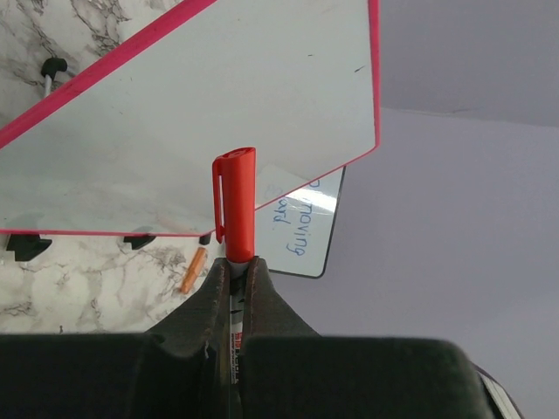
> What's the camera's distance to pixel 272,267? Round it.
75 centimeters.
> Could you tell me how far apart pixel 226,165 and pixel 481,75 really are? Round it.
82 centimeters.
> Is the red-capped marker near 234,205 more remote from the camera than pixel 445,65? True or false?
False.
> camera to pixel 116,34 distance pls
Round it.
38 centimeters.
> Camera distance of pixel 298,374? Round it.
3 centimeters.
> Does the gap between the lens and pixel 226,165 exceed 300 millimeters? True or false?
False.
